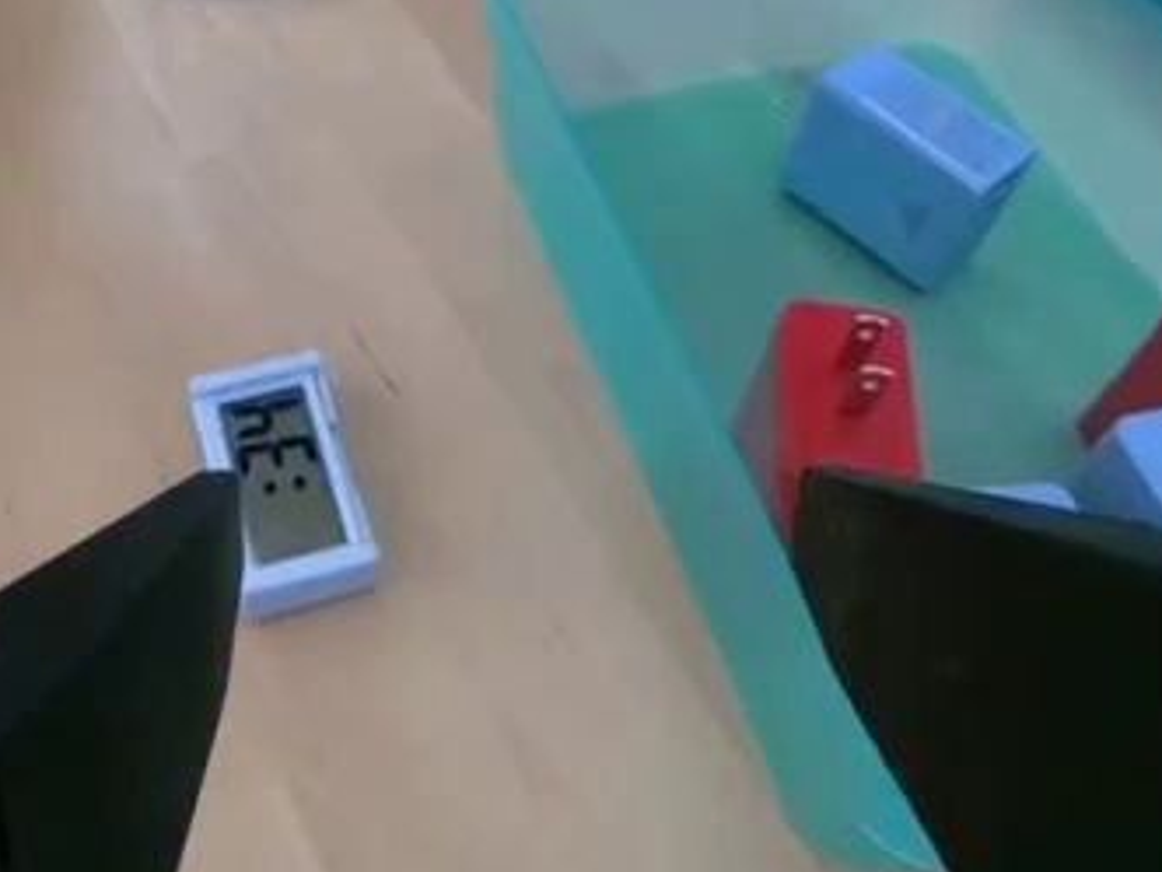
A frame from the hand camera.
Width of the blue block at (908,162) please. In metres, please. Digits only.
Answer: 0.060
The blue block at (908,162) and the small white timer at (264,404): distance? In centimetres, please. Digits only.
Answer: 18.5
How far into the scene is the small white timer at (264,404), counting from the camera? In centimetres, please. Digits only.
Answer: 29.3
